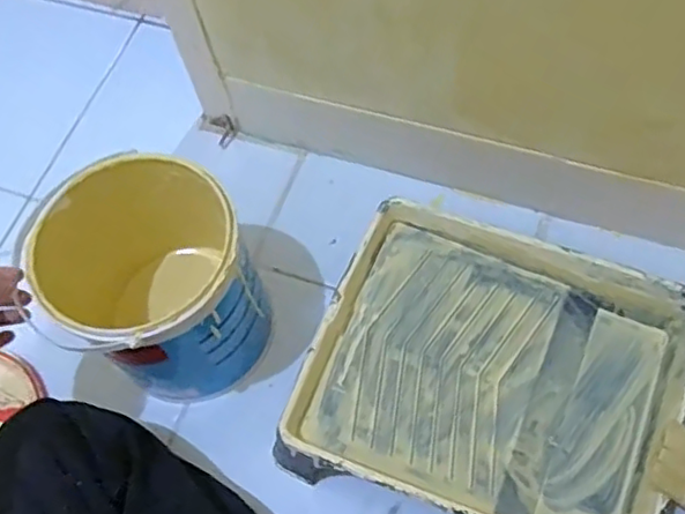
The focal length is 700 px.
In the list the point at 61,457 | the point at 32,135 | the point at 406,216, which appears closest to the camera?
the point at 61,457

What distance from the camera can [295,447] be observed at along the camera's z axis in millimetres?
624

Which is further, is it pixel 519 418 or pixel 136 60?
pixel 136 60

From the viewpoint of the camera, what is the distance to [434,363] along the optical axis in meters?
0.679

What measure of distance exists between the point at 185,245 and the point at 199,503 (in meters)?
0.296

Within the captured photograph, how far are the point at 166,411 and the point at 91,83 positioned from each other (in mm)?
462

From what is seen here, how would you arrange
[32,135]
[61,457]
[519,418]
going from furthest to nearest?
[32,135], [519,418], [61,457]

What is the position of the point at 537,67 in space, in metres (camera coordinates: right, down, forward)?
(0.192, -0.184, 0.699)

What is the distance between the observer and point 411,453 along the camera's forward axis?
0.638 meters

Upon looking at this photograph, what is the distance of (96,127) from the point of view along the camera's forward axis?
936 mm

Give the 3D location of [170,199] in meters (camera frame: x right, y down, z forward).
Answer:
(-0.174, -0.057, 0.726)

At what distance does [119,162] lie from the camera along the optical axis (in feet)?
2.170

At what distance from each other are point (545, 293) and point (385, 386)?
0.633 feet

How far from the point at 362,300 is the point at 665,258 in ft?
1.123

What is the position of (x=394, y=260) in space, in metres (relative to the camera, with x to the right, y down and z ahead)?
(0.055, 0.005, 0.730)

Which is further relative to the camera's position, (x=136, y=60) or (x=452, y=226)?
(x=136, y=60)

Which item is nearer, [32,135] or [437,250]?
[437,250]

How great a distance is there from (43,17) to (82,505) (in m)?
0.693

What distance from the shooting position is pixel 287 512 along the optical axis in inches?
25.69

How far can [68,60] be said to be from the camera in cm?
95.4

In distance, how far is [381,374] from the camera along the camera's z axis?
0.674m

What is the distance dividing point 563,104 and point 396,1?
0.195 meters

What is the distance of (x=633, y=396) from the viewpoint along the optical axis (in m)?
0.672
